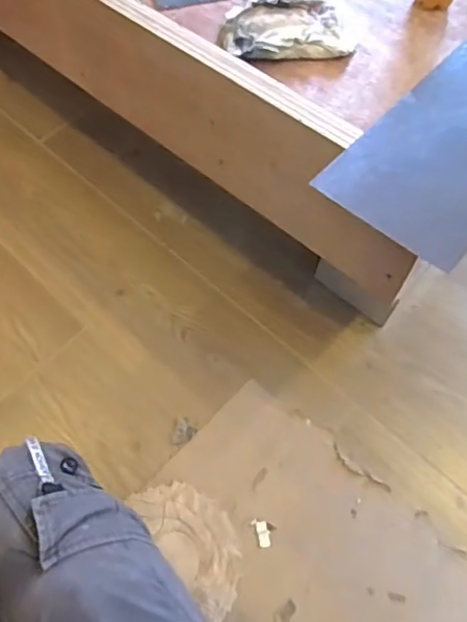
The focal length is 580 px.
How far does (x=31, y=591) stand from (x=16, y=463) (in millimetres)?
122

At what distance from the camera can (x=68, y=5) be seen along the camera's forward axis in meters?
0.79

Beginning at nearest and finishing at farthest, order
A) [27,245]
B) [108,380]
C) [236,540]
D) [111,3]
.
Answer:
[111,3] < [236,540] < [108,380] < [27,245]

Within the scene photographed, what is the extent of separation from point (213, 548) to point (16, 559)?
0.36 meters

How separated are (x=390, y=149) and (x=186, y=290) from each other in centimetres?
46.6

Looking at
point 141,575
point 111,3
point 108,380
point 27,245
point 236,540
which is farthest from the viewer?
point 27,245

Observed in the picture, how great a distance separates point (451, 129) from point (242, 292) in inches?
17.87

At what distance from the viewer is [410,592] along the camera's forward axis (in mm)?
813

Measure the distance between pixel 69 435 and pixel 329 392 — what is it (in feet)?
1.32

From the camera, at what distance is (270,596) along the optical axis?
0.80 m

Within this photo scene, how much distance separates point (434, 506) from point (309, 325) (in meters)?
0.31

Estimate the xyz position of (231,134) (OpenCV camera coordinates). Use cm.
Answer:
(-0.4, -23.2, 74.6)

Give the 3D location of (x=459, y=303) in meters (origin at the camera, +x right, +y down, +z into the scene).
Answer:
(0.371, -0.018, 1.010)

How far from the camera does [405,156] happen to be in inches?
24.44

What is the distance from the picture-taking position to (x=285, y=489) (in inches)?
33.78

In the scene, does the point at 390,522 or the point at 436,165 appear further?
the point at 390,522

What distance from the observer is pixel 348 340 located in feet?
3.21

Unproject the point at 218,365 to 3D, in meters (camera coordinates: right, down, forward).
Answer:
(-0.026, 0.083, 0.937)

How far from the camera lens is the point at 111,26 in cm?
77.0

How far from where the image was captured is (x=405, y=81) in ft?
2.44

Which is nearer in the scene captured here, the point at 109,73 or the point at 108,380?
the point at 109,73

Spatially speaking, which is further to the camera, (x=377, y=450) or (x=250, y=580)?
(x=377, y=450)

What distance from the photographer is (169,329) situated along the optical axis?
0.96 m
